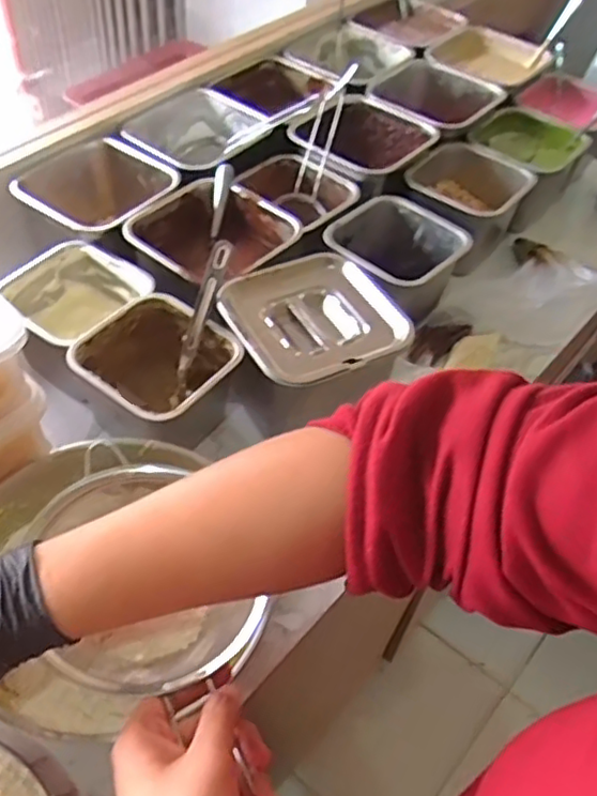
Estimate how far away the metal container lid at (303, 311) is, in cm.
58.3
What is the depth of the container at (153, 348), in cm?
60.1
